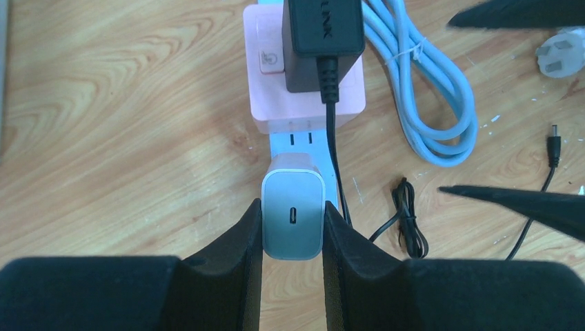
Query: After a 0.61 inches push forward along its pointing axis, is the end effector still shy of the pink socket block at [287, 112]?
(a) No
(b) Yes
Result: b
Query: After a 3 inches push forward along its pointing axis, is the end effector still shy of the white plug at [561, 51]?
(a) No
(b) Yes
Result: b
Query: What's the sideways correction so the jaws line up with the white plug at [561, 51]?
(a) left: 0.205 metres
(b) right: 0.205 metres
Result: b
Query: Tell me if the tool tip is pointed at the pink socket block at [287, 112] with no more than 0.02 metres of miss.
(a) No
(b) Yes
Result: a
